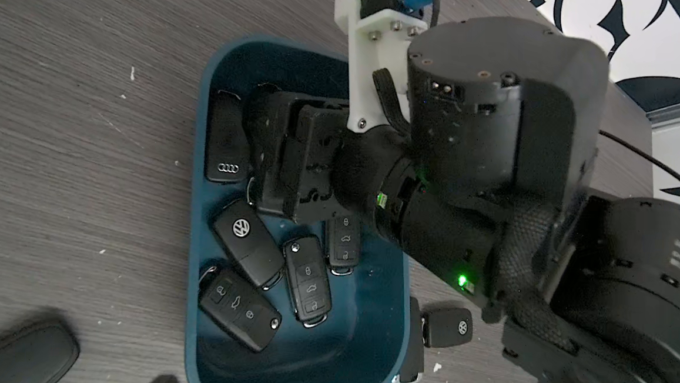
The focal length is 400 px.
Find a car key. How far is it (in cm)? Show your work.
Pixel: (308, 284)
Endpoints: (298, 238), (317, 324)
Apparent size = √((317 − 298)² + (324 − 238)²) = 88 px
Physical size ≈ 6.8 cm
Distance = focal length × physical size ÷ apparent size = 400 × 6.8 ÷ 88 = 30.9 cm
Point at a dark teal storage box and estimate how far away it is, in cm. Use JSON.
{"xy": [324, 370], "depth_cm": 31.7}
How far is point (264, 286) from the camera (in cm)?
30.6
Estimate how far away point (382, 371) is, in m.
0.30
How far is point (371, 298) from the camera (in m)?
0.35
